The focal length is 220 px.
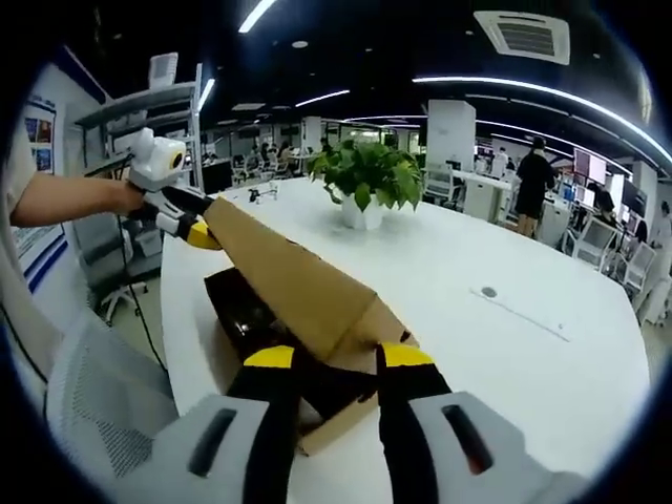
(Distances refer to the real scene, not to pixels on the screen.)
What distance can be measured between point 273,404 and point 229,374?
0.27 metres

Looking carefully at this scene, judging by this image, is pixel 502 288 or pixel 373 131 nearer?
pixel 502 288

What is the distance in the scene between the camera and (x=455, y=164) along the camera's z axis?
4458mm

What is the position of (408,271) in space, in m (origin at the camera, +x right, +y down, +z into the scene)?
(0.172, 0.055, 0.506)

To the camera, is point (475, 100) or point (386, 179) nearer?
point (386, 179)

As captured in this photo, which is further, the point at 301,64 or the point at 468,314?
the point at 301,64

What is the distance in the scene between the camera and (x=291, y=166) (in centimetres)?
570.8

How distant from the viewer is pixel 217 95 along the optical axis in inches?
157.05

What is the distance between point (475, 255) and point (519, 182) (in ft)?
7.90

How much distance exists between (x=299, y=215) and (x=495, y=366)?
0.81 metres

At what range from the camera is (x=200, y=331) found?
0.32 meters

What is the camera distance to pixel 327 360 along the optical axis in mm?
89

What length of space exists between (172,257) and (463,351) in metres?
0.78

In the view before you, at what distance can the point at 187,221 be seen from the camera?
0.22 m

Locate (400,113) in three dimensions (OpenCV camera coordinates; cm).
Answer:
(179.5, -377.9, 522.0)

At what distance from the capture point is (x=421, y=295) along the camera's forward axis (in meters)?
0.42

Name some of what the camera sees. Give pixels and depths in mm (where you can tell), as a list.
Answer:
- potted plant (369, 173): 607 mm
- grey mesh chair (95, 410)
- lid (289, 272): 125 mm
- box (235, 305): 355 mm

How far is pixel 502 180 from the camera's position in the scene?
3.79m
